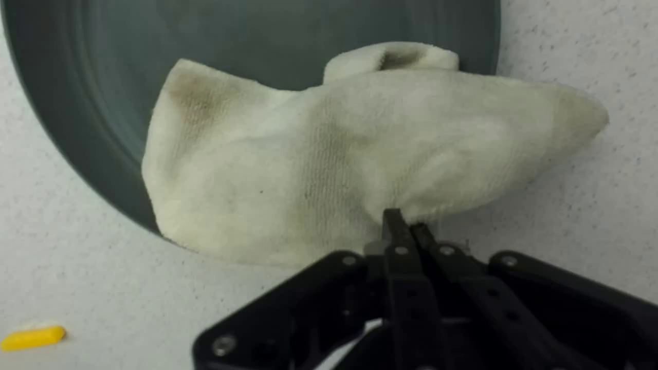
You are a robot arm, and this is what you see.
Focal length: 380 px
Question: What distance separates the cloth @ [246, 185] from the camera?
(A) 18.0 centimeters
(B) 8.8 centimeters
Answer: (A) 18.0 centimeters

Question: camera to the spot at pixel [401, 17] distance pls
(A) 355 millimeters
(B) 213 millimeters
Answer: (B) 213 millimeters

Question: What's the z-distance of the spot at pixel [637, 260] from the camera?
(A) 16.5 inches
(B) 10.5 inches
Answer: (B) 10.5 inches

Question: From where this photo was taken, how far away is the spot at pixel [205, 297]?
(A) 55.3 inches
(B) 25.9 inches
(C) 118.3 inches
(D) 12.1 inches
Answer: (D) 12.1 inches

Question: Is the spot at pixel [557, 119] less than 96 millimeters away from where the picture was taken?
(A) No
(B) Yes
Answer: (A) No

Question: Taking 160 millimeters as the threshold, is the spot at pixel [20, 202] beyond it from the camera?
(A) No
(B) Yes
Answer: (B) Yes

